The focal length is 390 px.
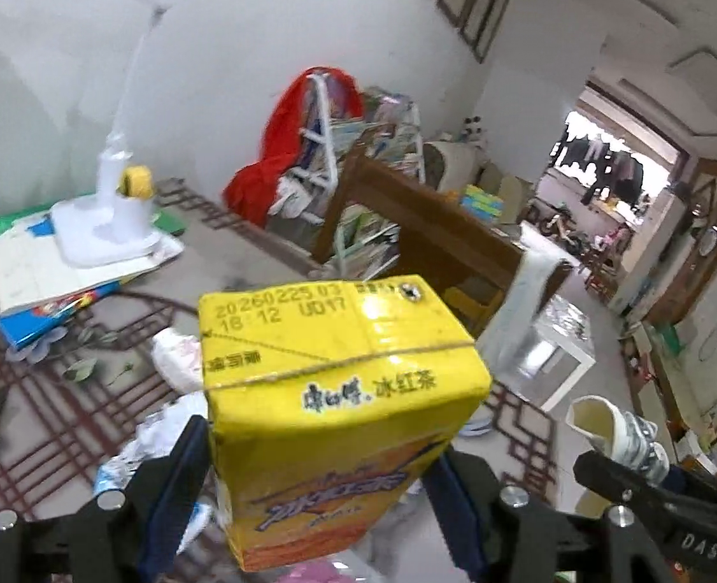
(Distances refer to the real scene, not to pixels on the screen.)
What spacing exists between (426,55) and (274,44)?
1.149 m

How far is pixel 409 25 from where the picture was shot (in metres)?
1.345

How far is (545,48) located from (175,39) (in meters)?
3.303

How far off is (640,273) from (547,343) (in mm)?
2530

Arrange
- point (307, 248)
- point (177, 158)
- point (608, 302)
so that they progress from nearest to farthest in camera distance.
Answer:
point (177, 158), point (307, 248), point (608, 302)

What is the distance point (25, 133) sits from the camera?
41.2 cm

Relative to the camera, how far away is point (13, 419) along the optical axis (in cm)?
24.8

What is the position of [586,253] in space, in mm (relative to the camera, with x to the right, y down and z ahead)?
(3239, -587, 4862)

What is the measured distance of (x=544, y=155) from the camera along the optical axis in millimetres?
3243

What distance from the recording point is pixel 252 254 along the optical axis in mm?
633

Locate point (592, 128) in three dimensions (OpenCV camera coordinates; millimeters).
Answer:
(3473, -2414, 4646)

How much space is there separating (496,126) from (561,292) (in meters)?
1.760

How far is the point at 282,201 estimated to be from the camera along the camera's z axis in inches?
42.08

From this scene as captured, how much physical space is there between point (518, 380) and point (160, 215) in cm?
201.9

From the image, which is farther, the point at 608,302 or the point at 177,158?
the point at 608,302

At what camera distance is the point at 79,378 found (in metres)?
0.323

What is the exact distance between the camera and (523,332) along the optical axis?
58.3cm

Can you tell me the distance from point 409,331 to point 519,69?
3.704 m

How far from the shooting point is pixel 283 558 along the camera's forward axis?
0.458 ft

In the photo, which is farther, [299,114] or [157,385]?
[299,114]

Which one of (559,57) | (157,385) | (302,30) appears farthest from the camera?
(559,57)

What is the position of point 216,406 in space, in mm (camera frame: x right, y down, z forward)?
(-26, 21, 68)
